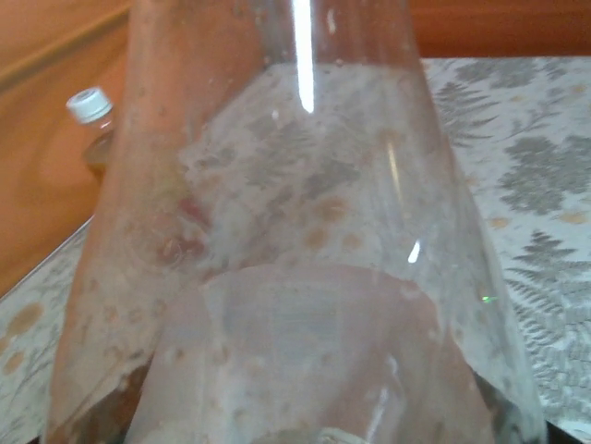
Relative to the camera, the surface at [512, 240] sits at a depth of thirty-one centimetres.
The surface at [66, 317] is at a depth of thirty-seven centimetres.
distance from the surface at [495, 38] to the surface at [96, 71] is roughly sixty centimetres
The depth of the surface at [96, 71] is fifty-one centimetres.
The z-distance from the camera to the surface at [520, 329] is twenty-six centimetres.
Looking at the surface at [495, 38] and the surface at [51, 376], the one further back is the surface at [495, 38].
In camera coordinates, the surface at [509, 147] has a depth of thirty-nine centimetres.
